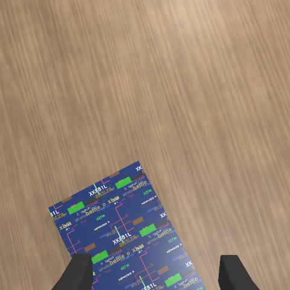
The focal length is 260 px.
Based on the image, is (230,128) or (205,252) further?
(230,128)

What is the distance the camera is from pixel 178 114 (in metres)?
0.444

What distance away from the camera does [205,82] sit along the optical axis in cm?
45.3

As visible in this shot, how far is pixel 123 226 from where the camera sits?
15.71 inches

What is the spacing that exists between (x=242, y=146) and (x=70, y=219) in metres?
0.308

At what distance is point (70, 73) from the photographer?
0.450m

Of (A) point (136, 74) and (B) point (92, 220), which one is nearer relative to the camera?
(B) point (92, 220)

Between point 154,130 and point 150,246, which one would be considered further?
point 154,130

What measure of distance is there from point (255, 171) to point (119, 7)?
38.2 centimetres

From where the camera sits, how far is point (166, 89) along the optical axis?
1.476ft

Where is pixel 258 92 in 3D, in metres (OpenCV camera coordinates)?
(0.203, -0.094, 0.453)

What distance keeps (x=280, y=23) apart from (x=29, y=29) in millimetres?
461

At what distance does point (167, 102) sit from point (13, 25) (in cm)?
30.8

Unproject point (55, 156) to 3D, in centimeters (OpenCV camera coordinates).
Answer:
(-14.9, 1.9, 42.8)

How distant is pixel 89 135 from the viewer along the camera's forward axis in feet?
1.426

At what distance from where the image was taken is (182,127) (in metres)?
0.440

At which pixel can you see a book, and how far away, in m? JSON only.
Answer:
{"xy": [125, 235], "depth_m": 0.397}

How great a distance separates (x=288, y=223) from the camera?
16.53 inches
